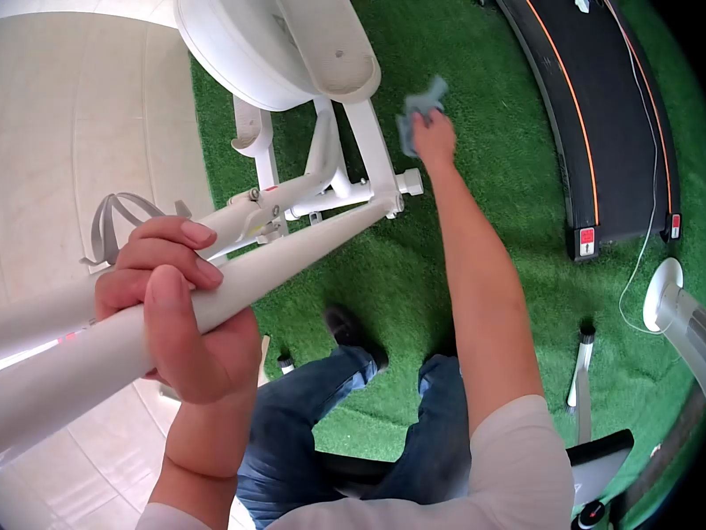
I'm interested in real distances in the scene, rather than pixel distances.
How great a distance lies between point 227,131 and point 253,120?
1.095 ft

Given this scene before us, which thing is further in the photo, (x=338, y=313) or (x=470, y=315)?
(x=338, y=313)

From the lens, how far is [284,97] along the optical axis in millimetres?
476

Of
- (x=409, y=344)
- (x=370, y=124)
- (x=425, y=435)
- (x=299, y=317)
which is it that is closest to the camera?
(x=425, y=435)

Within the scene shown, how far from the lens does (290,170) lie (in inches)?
32.45

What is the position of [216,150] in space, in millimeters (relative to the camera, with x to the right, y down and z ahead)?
(-532, -460, 913)

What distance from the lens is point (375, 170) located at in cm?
51.1

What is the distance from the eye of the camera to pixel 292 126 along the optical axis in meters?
0.771

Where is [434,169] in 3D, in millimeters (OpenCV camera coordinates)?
(134, -151, 403)

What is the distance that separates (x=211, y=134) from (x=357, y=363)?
3.314ft

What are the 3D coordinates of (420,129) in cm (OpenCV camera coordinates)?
(12.3, -23.5, 42.5)

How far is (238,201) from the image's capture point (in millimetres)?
362

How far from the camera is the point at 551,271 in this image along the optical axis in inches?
24.10

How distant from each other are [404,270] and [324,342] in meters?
0.414

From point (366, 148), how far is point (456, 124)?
316 millimetres

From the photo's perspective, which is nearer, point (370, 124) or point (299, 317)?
point (370, 124)

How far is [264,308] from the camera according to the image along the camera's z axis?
1084mm

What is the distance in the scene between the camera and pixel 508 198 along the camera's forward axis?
2.033ft

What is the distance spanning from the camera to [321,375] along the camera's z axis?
619 mm

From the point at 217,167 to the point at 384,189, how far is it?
0.763 metres

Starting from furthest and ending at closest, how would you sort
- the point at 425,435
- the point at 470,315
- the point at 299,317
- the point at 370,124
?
the point at 299,317 → the point at 370,124 → the point at 425,435 → the point at 470,315

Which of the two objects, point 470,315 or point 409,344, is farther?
point 409,344

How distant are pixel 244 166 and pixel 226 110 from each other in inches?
10.30
